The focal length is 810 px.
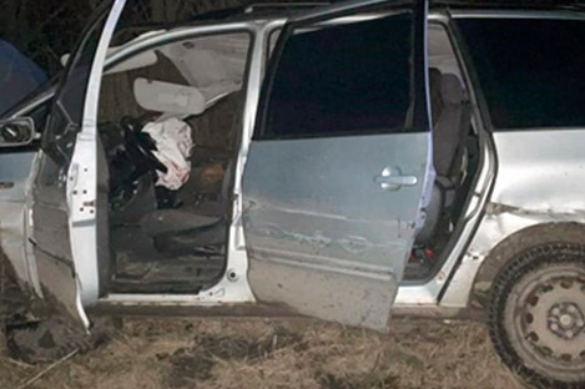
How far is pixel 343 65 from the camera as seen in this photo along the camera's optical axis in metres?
3.98

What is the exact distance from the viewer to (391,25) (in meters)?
3.91

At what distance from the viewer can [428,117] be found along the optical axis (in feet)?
12.0

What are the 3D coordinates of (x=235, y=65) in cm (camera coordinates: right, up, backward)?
(-39, 89, -556)

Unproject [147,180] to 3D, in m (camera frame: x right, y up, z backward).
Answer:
(-0.87, 0.09, -4.90)

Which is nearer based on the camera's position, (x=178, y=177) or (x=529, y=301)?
(x=529, y=301)

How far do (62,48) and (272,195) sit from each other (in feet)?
22.9

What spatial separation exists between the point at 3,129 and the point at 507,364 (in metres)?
2.83

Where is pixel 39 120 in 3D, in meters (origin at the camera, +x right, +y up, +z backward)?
(-1.33, 0.39, -4.27)

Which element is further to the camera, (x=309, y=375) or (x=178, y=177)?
(x=178, y=177)

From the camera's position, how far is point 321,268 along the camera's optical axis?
3879mm

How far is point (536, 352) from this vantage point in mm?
3977

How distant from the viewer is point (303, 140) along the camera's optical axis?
3.89m

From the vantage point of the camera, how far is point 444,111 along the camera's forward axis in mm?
4399

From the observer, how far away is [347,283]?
3.85 metres

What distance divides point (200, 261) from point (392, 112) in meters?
1.48

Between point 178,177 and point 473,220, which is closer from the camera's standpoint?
point 473,220

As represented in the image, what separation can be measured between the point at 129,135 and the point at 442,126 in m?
1.92

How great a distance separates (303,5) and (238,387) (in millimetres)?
2035

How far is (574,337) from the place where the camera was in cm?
395

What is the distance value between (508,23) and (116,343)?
110 inches
